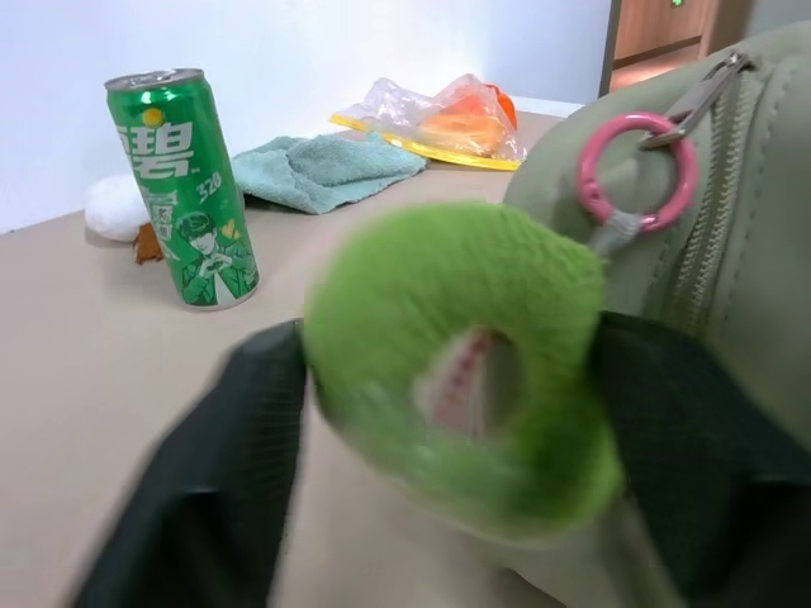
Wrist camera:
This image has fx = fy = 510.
[INFO] distance camera to the green plush keychain: 9.1 cm.
[INFO] gripper opening for the green plush keychain: 5.1 cm.
